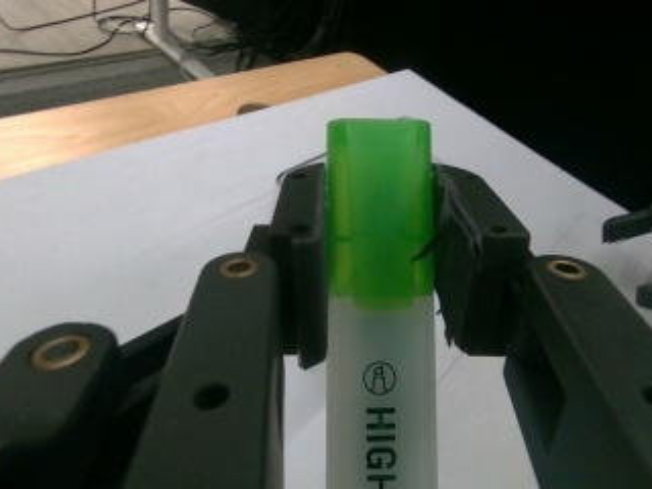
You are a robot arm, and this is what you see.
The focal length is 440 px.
(1) The surface at x=388, y=357 — depth? In inches, please. Return JSON.
Solution: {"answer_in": 3.9}
(2) Find the real distance, not the image one, between the surface at x=473, y=457 and the surface at x=589, y=121. In inches, please. Return JSON.
Solution: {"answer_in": 38.9}
(3) checking depth order, the surface at x=298, y=111 or the surface at x=473, y=457 nearer the camera? Return JSON.
Solution: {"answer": "surface at x=473, y=457"}
(4) i need the depth for the surface at x=457, y=137
In inches, please. Return JSON.
Solution: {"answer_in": 20.5}
(5) How far do you reckon the surface at x=298, y=111 is from the surface at x=598, y=290? In inches, please. Return JSON.
Solution: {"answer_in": 17.3}
(6) Give me the range from the camera to the surface at x=589, y=121. In inches, please. Return JSON.
Solution: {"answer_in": 38.8}
(7) Identify whichever of the surface at x=178, y=280 and the surface at x=598, y=290 lies farther from the camera. Return JSON.
Solution: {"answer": "surface at x=178, y=280"}
